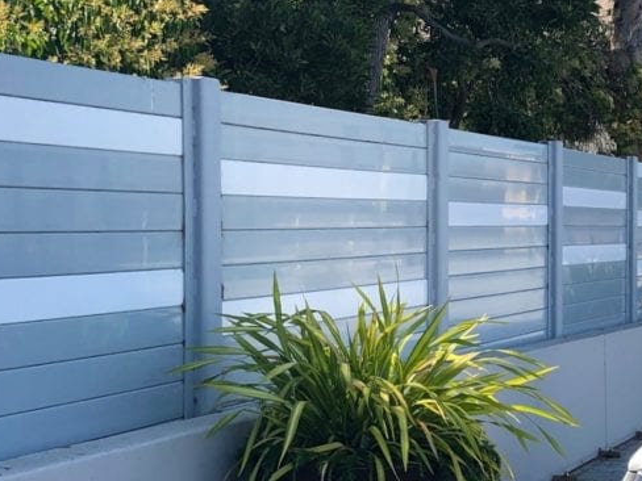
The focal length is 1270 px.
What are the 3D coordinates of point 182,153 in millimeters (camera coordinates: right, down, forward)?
(-565, -358, 5281)

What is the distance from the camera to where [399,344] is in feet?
17.5

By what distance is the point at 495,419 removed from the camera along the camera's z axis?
552 cm

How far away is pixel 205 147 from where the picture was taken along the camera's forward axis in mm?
5332

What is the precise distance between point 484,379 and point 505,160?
3.26m

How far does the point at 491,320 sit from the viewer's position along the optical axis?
27.1ft

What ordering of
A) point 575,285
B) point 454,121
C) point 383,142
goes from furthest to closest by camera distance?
point 454,121 > point 575,285 > point 383,142

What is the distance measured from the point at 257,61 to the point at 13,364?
820 centimetres

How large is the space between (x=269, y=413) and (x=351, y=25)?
26.5 feet

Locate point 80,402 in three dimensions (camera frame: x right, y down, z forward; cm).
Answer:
(-89, 61, 483)

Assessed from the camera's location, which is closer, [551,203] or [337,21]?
[551,203]

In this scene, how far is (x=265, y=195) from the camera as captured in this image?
5.76 metres

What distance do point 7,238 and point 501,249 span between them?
14.9ft

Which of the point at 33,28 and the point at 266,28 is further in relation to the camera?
the point at 266,28

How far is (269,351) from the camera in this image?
5.64 meters

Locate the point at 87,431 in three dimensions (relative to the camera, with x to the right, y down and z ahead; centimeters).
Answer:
(-87, 72, 484)

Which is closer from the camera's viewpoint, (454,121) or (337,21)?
(337,21)

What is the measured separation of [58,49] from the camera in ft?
26.5

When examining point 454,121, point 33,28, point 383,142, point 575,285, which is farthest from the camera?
point 454,121

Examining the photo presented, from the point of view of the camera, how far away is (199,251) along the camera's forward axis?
5348 mm

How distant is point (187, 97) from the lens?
209 inches

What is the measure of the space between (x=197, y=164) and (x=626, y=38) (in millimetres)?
13191

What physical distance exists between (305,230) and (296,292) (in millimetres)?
305
